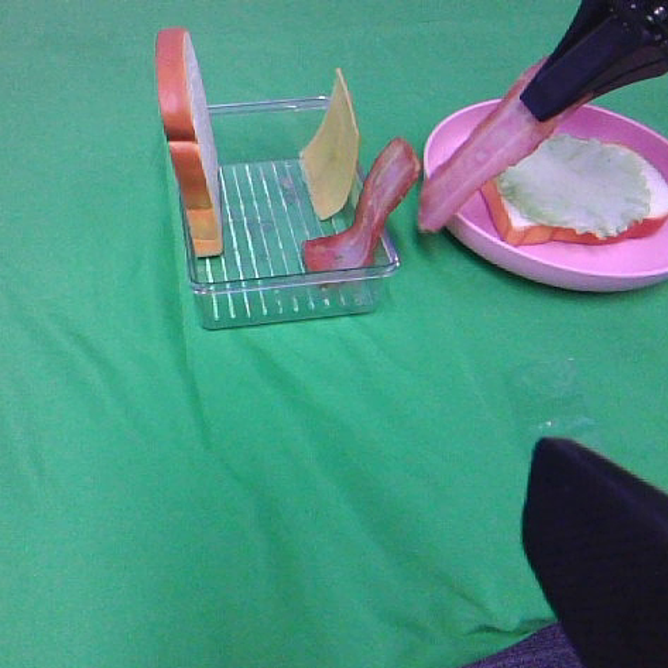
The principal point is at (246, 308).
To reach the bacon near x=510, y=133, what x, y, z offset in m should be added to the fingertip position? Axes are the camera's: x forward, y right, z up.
[0.318, 0.165, 0.141]
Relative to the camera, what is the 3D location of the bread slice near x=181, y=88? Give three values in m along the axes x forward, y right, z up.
[0.409, -0.038, 0.129]
